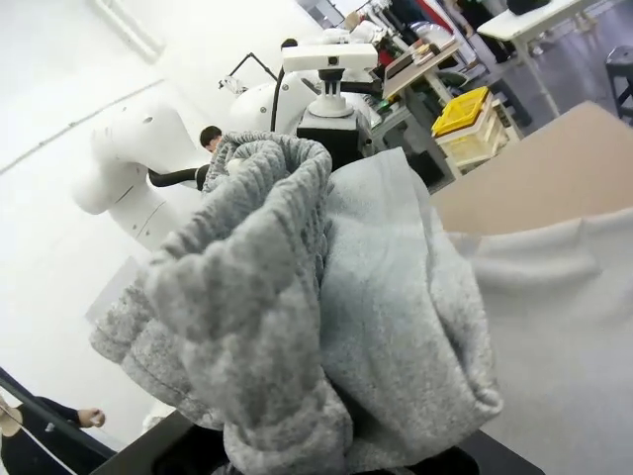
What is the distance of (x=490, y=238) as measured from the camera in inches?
21.07

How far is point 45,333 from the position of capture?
1.91 m

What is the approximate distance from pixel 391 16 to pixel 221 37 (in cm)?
190.3

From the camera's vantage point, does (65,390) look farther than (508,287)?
Yes

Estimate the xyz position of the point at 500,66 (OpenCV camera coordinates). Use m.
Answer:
(2.127, -2.095, 3.402)

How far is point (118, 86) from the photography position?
3210mm

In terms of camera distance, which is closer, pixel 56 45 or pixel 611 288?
pixel 611 288

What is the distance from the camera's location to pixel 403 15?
3147 mm

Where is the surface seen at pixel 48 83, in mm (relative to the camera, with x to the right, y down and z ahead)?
(-2595, -1591, 2507)

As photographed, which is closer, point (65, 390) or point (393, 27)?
point (65, 390)

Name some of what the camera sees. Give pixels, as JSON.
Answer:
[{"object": "pants", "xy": [326, 298]}]

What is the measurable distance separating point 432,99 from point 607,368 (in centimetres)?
279.6

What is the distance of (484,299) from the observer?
18.14 inches

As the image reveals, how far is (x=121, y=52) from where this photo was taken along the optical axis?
3386 mm

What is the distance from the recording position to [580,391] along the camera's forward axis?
0.27 metres

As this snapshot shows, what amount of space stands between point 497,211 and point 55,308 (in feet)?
8.80

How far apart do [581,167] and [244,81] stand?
2451 mm

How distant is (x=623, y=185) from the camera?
37.4 cm
